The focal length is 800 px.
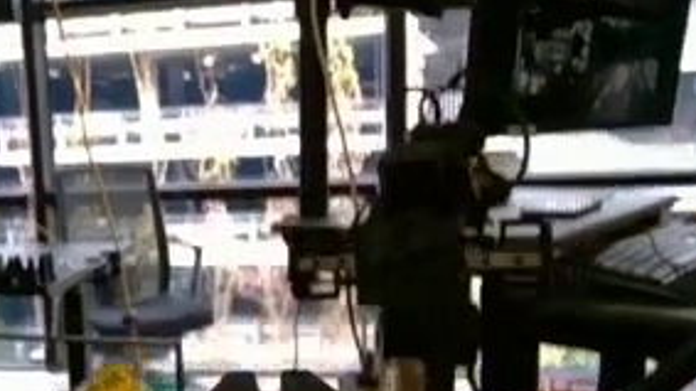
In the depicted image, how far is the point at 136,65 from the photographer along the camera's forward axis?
3.217 metres

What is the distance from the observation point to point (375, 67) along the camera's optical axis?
2978 millimetres

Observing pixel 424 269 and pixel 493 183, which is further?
pixel 493 183

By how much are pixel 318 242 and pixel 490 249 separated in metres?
0.122

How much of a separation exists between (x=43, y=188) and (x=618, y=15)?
255.3 centimetres

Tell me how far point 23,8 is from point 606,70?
2611 mm

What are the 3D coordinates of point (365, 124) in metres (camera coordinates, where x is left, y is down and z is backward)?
(-0.047, -0.254, -2.986)

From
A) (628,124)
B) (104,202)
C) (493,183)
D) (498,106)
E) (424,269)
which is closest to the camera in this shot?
(424,269)

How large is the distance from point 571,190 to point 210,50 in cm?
153.5

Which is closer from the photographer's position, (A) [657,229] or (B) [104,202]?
(A) [657,229]

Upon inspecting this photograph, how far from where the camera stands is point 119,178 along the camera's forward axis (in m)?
3.186

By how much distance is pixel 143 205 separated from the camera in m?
3.167

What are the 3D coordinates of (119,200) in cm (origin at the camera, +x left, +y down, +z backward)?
(93.7, 1.6, -317.5)

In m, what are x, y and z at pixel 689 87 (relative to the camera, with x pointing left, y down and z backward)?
(-1.272, -0.400, -3.389)

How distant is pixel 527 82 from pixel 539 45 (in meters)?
0.052

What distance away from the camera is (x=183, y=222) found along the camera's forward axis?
326.1 centimetres

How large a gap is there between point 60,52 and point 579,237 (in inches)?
101.94

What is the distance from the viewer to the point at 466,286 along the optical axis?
1.851 ft

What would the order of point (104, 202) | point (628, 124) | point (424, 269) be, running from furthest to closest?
point (104, 202) > point (628, 124) > point (424, 269)

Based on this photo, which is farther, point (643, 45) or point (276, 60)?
point (276, 60)

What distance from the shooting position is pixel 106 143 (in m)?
3.227

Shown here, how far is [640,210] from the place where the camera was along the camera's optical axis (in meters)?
1.367

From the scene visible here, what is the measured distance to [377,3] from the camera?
1.358m
